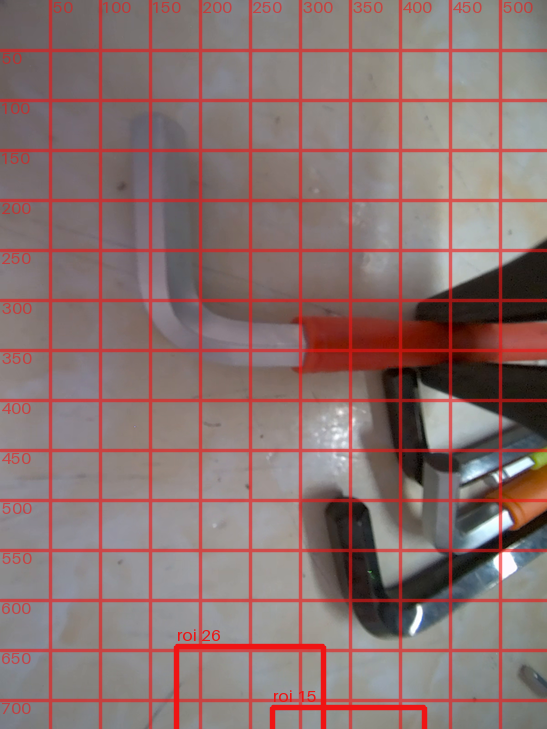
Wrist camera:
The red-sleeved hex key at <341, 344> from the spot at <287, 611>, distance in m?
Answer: 0.078 metres
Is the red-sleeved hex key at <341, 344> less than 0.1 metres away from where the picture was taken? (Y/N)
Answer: Y
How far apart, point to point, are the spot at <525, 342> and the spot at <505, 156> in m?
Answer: 0.065 metres
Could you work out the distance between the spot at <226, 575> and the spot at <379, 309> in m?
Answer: 0.083 metres
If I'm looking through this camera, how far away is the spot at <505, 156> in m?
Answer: 0.101 metres
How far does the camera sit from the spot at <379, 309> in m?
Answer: 0.091 metres
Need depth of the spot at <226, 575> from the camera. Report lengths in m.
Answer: 0.084 metres
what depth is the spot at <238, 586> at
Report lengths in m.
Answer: 0.085 metres
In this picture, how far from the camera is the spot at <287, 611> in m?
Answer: 0.091 metres
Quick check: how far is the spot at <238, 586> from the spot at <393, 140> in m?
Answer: 0.132 metres
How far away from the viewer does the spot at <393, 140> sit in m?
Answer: 0.087 metres
